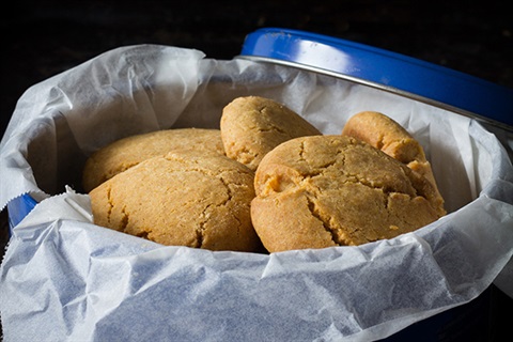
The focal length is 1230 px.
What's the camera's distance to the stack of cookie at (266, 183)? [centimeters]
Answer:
54.4
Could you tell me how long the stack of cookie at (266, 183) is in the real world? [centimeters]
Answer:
15.9
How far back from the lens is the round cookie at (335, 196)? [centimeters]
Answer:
54.0
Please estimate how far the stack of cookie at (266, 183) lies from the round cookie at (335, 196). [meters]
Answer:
0.031
